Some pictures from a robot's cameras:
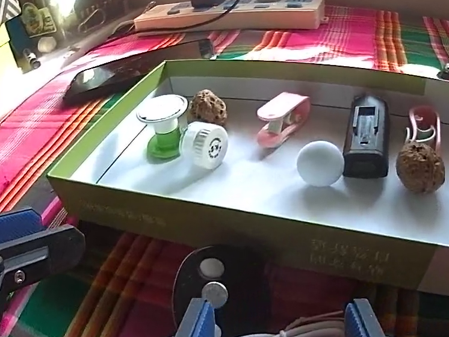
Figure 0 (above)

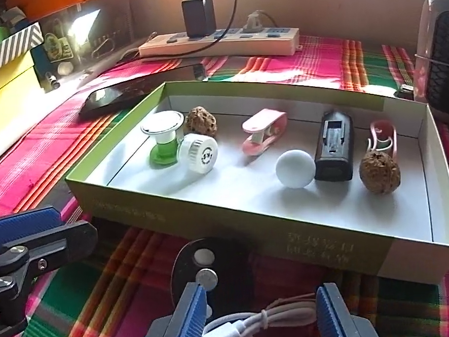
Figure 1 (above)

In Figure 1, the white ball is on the right.
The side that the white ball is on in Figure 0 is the right.
